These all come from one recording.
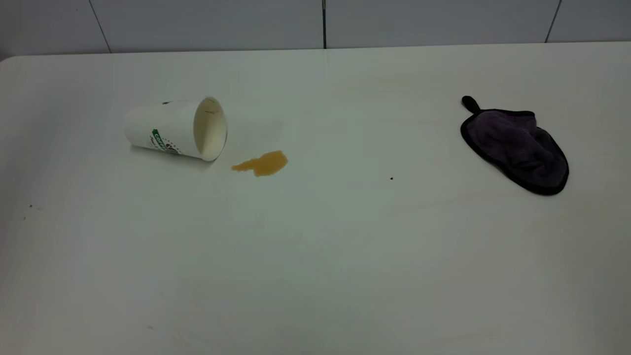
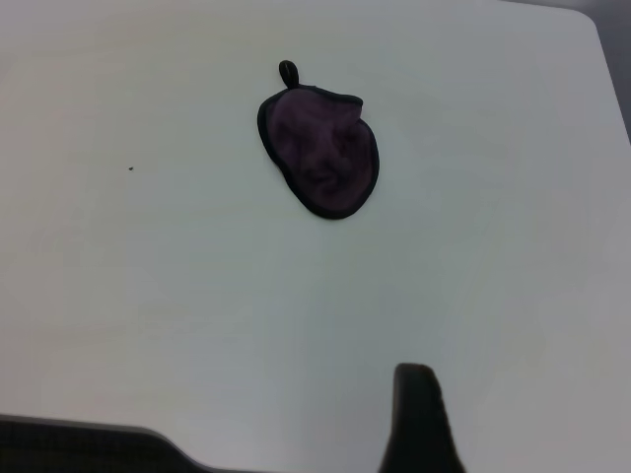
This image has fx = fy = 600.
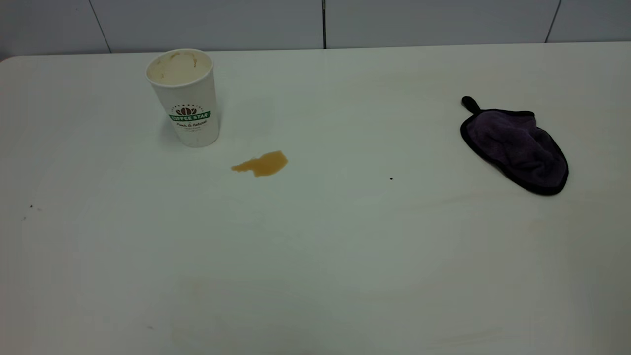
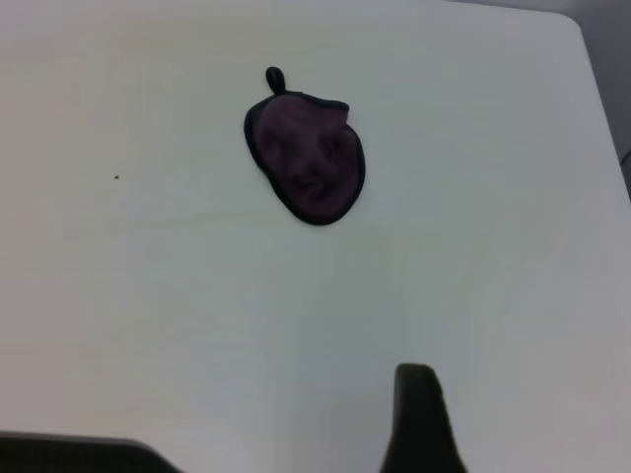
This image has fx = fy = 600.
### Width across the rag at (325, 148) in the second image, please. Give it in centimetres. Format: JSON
{"answer_cm": 14.5}

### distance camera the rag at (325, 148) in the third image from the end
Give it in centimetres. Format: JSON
{"answer_cm": 58.4}

